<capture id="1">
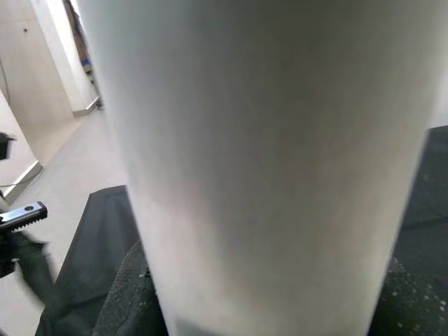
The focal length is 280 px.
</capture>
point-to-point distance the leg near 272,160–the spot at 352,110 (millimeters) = 14
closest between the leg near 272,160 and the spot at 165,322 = leg near 272,160
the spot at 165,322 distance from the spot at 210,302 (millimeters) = 14
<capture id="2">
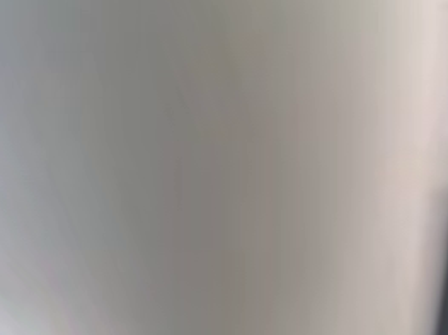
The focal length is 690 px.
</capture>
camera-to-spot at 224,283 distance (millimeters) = 54
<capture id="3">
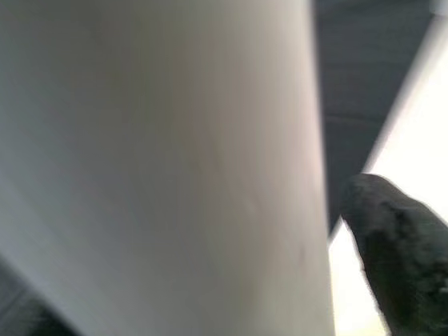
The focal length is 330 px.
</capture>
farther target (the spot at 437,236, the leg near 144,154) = spot at 437,236
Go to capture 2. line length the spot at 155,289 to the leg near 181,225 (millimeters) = 6
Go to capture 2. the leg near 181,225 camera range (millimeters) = 52
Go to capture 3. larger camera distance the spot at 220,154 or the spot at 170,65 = spot at 220,154
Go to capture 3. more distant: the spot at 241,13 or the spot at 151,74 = spot at 241,13
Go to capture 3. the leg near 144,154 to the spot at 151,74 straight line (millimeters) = 12
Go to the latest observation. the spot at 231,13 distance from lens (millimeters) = 84
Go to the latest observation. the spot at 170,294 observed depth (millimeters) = 61
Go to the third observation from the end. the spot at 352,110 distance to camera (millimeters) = 43
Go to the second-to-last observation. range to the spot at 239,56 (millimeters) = 49
